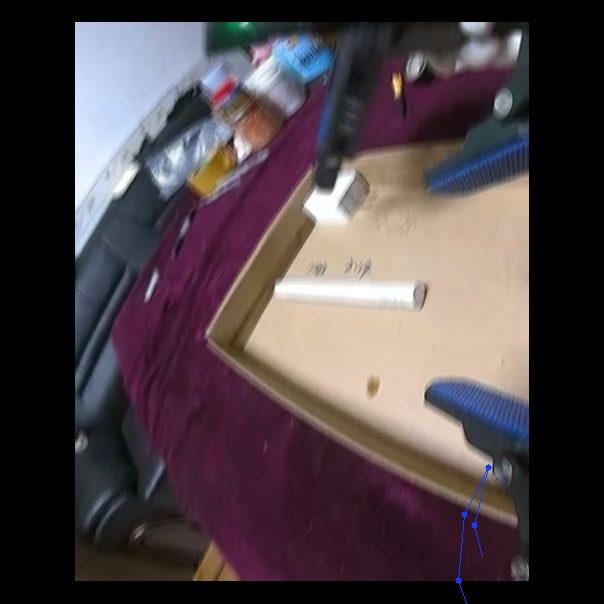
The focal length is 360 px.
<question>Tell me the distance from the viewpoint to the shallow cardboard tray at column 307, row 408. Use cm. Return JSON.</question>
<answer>{"estimate_cm": 20.7}</answer>
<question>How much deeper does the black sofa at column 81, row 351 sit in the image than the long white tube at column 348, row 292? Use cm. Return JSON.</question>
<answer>{"estimate_cm": 103.7}</answer>
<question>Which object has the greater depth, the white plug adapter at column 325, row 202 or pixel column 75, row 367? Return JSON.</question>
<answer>{"estimate": "pixel column 75, row 367"}</answer>
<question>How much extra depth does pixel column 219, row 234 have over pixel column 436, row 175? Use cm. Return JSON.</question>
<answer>{"estimate_cm": 41.5}</answer>
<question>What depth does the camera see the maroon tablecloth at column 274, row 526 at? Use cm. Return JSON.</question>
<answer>{"estimate_cm": 20.2}</answer>
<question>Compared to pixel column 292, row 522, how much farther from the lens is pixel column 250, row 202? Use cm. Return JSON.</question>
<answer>{"estimate_cm": 30.6}</answer>
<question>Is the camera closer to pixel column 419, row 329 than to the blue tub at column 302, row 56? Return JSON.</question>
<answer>{"estimate": true}</answer>
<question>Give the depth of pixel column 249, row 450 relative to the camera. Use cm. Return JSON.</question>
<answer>{"estimate_cm": 25.3}</answer>
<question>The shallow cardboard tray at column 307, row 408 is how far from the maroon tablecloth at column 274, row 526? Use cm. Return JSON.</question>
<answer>{"estimate_cm": 8.8}</answer>
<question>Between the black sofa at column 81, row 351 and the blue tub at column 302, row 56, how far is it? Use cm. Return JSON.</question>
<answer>{"estimate_cm": 136.2}</answer>
